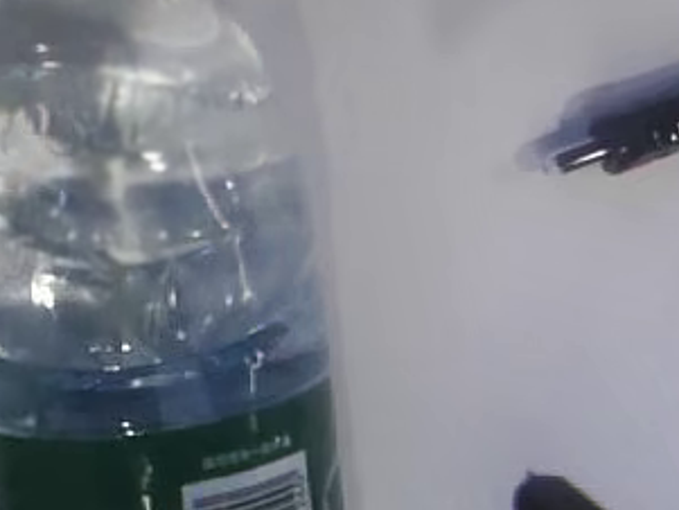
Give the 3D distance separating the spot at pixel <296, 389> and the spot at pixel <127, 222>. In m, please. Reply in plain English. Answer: The distance from the spot at pixel <296, 389> to the spot at pixel <127, 222> is 0.035 meters.
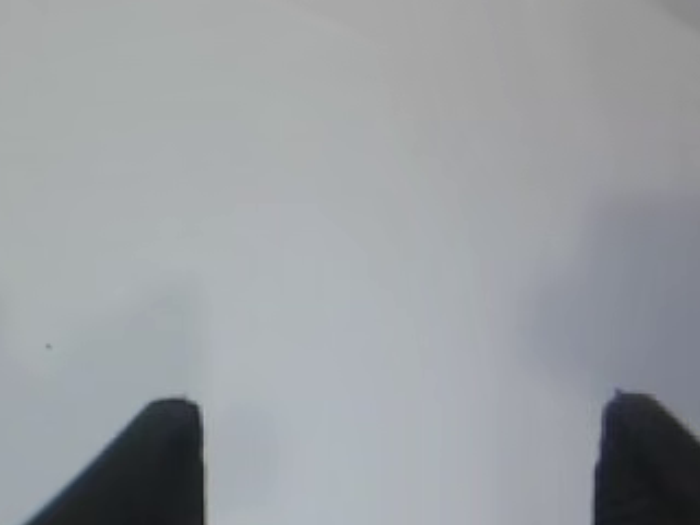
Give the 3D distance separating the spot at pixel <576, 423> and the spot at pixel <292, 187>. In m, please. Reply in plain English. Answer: The distance from the spot at pixel <576, 423> to the spot at pixel <292, 187> is 0.109 meters.
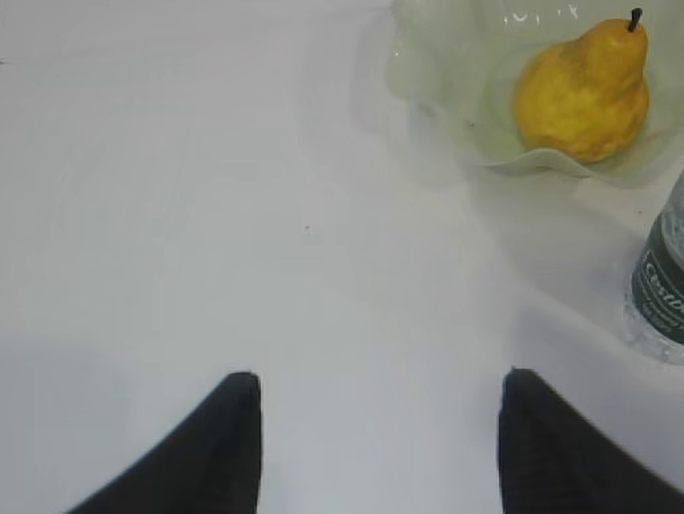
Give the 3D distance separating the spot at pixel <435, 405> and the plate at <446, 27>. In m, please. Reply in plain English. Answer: The distance from the spot at pixel <435, 405> to the plate at <446, 27> is 0.251 meters.
